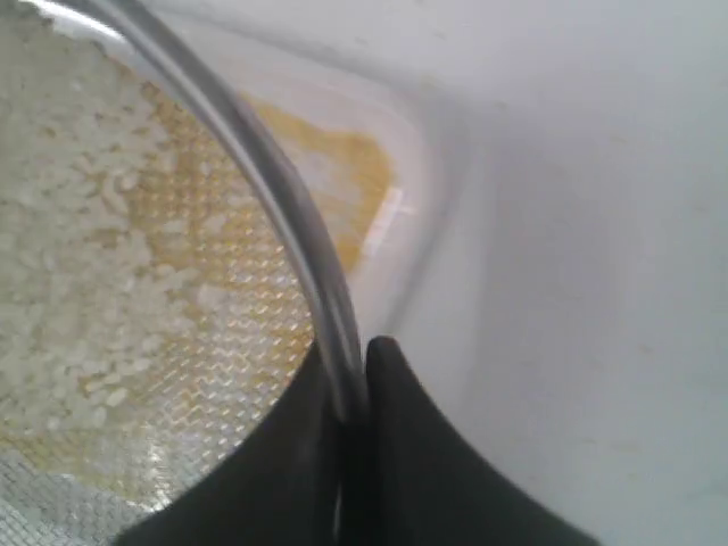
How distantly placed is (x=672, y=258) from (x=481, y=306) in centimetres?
5.8

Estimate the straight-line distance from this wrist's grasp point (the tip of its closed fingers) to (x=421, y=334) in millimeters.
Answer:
74

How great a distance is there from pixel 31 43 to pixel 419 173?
11.0 cm

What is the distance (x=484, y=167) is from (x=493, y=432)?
0.089 m

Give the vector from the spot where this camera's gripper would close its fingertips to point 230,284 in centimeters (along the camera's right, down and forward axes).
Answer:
(-3.3, -2.3, 2.0)

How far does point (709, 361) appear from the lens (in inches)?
6.81

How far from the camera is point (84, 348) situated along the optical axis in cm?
14.9

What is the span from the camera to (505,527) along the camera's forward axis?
0.062 metres

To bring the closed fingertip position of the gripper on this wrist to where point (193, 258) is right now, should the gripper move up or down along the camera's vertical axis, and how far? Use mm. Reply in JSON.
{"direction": "up", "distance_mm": 29}

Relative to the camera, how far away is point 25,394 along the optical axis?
0.495 feet

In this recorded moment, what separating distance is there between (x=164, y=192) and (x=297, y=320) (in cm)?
4.6

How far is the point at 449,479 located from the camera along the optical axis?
0.073 m

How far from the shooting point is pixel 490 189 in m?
0.180

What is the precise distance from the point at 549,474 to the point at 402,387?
117mm

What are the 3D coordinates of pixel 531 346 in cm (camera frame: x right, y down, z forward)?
(5.5, 3.2, 18.4)

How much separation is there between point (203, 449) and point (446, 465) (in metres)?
0.091

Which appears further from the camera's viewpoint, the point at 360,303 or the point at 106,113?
the point at 360,303

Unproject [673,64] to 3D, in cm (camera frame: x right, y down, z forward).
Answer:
(9.0, -5.3, 16.3)

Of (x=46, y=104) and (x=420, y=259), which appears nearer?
(x=46, y=104)

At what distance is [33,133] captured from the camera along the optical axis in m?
0.139

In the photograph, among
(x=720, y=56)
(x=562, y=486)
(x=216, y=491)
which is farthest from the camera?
(x=562, y=486)

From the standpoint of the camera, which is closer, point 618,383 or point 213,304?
point 213,304

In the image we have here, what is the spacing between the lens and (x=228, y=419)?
0.145 meters

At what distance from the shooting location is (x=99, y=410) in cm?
15.0

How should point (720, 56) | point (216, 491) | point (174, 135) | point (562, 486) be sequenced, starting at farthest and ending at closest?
point (562, 486) → point (720, 56) → point (174, 135) → point (216, 491)

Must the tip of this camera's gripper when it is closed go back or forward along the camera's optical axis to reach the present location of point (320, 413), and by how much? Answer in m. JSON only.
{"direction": "back", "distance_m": 0.030}

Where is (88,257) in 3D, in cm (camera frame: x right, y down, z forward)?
(-7.1, 0.3, 14.5)
